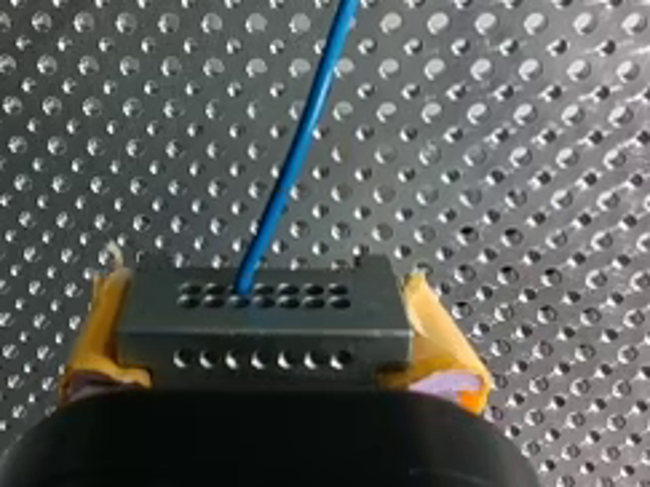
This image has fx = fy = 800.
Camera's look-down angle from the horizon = 64 deg
